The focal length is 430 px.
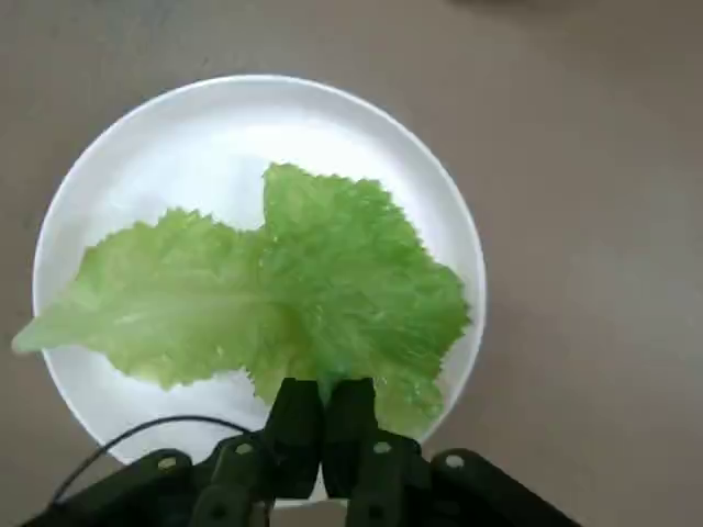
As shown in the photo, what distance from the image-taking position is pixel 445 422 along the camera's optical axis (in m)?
0.218

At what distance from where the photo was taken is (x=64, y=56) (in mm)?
173

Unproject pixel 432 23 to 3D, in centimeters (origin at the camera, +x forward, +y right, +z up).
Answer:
(18.4, 3.4, 10.7)

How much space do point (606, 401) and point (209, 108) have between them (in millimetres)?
242

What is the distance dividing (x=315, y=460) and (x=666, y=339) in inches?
8.17

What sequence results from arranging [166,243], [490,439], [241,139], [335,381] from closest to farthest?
[335,381]
[166,243]
[241,139]
[490,439]

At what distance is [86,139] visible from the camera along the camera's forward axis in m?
0.179

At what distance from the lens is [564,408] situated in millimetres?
224

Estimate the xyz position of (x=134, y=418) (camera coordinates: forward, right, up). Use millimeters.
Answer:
(192, -100, -69)

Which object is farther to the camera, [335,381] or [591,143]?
[591,143]

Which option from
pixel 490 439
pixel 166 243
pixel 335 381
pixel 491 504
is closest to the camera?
pixel 491 504

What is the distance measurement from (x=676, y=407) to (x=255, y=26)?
0.286m

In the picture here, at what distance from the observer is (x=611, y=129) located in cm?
20.0

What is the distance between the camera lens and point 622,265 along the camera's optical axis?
0.698 feet

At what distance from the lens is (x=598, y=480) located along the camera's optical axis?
23.4 cm

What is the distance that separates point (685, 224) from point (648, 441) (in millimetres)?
120

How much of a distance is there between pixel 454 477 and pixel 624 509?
0.216 meters

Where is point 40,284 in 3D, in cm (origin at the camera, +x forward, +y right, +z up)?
(16.7, -12.5, -0.7)

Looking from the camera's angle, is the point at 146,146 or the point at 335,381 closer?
the point at 335,381

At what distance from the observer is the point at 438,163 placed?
0.179 metres

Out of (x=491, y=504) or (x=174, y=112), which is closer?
(x=491, y=504)

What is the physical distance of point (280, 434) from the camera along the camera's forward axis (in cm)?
11.0

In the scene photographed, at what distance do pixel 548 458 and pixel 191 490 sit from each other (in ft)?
0.654
